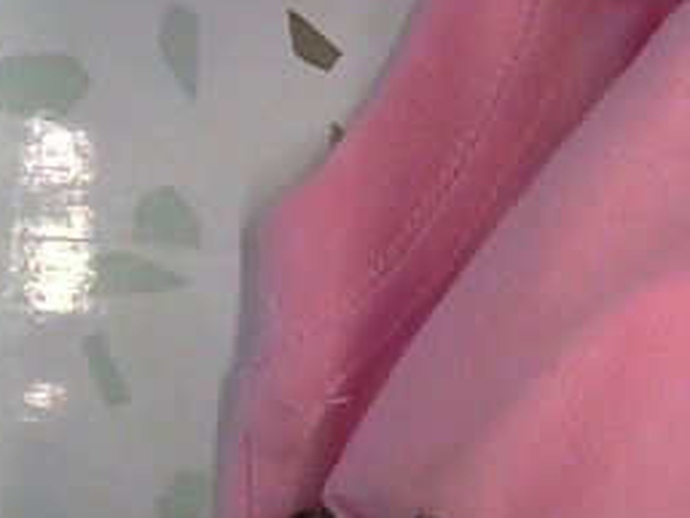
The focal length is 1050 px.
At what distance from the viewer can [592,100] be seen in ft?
0.53

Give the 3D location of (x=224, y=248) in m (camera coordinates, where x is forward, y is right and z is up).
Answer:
(0.155, -0.017, 0.001)

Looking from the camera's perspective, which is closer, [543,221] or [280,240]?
[543,221]

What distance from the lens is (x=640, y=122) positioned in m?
0.13

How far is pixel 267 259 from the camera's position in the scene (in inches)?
6.15

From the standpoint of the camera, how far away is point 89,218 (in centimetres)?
15.2

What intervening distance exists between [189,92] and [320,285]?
0.03 m

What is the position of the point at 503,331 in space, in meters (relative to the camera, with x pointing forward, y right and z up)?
(0.136, 0.021, -0.010)

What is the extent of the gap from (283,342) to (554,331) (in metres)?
0.04

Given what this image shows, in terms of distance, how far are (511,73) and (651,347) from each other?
0.151 ft

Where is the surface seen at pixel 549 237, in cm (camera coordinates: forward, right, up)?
(13.2, 2.6, 0.3)

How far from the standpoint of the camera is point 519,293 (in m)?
0.13

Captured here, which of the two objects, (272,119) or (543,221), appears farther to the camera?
(272,119)

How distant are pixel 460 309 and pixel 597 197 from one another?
0.076ft

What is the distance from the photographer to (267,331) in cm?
15.5

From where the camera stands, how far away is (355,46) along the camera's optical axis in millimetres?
162

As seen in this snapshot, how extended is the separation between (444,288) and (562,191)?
0.097ft

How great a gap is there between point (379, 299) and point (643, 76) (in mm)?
49

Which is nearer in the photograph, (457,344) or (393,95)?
(457,344)

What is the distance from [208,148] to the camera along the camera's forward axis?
6.16 inches

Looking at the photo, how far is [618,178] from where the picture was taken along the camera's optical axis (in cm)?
12.9
